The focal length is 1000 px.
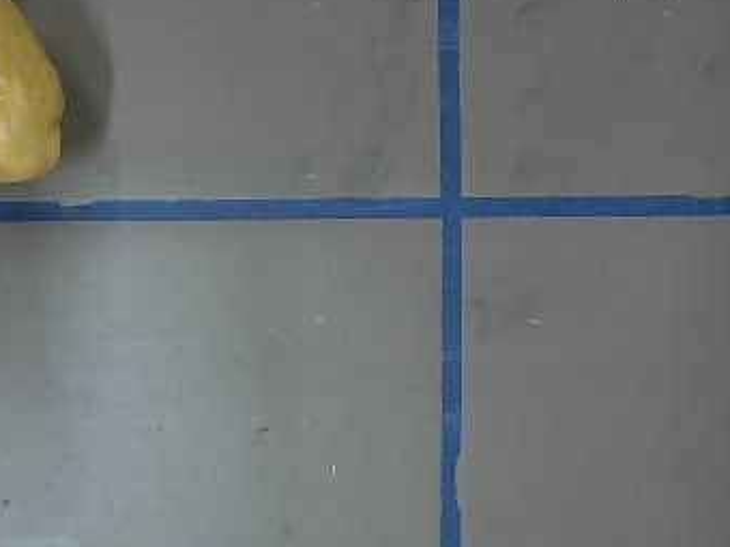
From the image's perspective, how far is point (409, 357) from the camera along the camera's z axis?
1.610 ft

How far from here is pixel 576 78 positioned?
469 mm

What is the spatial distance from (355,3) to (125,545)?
0.29m

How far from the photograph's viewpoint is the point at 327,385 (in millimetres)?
495

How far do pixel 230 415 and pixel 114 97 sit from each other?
0.16 meters

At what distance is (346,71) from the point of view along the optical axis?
47.5 cm

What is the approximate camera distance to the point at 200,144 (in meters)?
0.48

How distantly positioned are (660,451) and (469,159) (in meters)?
0.17

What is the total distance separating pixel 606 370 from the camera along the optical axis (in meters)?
0.48

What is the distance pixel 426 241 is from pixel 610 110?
0.357 feet

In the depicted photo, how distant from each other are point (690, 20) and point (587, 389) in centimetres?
18.5

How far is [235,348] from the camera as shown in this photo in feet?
1.62

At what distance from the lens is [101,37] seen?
48.1 cm

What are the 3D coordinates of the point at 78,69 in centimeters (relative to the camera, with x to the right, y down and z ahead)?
(-13.7, -9.8, 48.4)

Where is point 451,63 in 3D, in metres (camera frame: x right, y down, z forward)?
(0.042, -0.101, 0.472)

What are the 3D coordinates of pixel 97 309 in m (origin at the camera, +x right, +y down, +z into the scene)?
(-0.130, 0.018, 0.497)

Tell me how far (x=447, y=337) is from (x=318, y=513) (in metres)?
0.11

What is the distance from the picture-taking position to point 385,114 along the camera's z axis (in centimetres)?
47.7

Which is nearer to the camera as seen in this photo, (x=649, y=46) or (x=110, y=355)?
(x=649, y=46)
